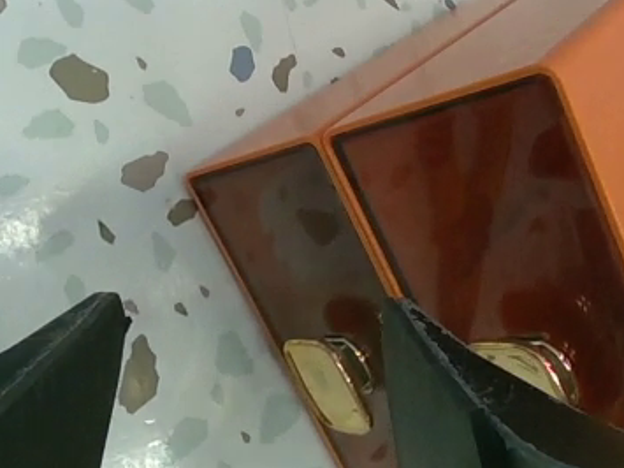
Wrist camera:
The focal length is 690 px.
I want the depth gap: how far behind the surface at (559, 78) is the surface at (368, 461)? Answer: by 12.5 centimetres
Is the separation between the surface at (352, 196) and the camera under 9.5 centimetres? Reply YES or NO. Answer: NO
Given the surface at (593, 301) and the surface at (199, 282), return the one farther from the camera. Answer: I'd go with the surface at (199, 282).
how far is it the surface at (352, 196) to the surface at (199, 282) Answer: Somewhere around 8.2 centimetres.
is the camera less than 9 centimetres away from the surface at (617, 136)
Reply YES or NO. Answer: NO
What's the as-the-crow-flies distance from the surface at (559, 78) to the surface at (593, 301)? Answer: Close to 5.6 centimetres.
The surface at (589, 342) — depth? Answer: Looks like 17.2 centimetres.
